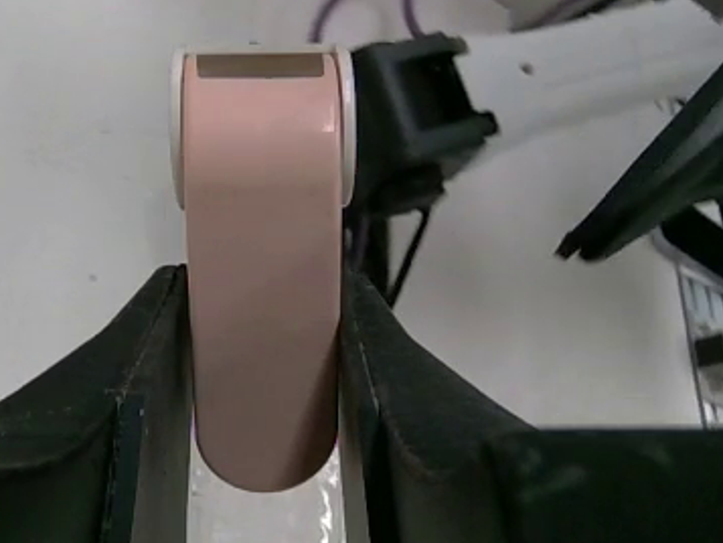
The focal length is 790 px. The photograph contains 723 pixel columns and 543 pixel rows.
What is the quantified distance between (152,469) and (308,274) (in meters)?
0.035

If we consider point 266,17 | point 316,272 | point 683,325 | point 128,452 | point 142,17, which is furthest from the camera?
point 683,325

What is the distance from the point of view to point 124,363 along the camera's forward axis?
9.6 cm

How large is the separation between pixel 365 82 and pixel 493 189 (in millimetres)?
287

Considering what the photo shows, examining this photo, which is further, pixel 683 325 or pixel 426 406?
pixel 683 325

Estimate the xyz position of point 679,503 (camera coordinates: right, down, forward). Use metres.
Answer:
(0.013, 0.010, 0.035)

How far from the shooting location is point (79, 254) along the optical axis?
405 mm

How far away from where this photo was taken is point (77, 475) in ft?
0.203

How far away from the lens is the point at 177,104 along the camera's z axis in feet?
0.362

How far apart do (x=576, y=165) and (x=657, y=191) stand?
2.251ft

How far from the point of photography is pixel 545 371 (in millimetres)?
630

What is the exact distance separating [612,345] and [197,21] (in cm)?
44.1

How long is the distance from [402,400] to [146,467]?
0.093 feet

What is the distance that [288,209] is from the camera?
0.357 ft

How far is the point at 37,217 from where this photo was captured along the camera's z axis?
0.395 m

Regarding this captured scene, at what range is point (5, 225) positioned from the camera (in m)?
0.383

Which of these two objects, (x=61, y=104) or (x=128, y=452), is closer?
(x=128, y=452)

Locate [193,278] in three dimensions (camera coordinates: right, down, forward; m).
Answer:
(-0.024, 0.001, 0.111)

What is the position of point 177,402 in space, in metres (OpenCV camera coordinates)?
(-0.025, 0.017, 0.107)

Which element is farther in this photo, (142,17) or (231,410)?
(142,17)

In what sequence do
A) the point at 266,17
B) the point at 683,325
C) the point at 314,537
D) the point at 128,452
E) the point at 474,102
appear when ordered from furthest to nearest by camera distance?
the point at 683,325, the point at 266,17, the point at 314,537, the point at 474,102, the point at 128,452

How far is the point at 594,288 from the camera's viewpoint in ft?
2.345
